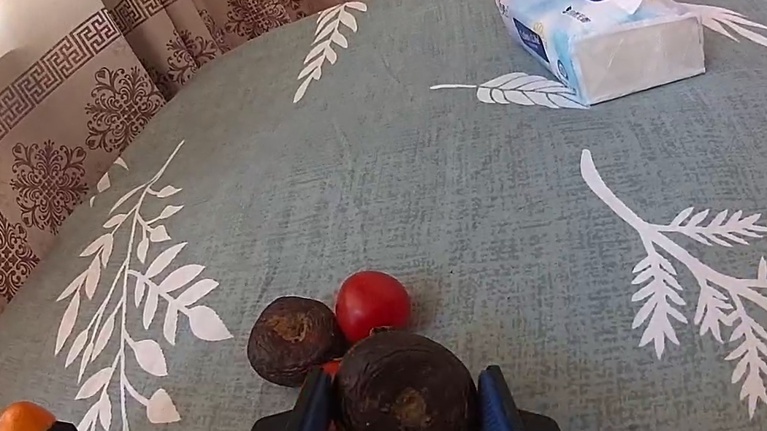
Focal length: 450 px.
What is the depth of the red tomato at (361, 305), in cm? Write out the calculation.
Physical span ≈ 3.0 cm
Edges: (334, 315), (407, 290)
Span in pixels = √((407 − 334)² + (315 − 290)²) = 77 px
Depth = focal length × physical span ÷ span in pixels = 450 × 3.0 ÷ 77 = 17.5 cm
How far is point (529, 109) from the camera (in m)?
0.237
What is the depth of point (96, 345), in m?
0.246
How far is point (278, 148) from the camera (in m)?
0.307
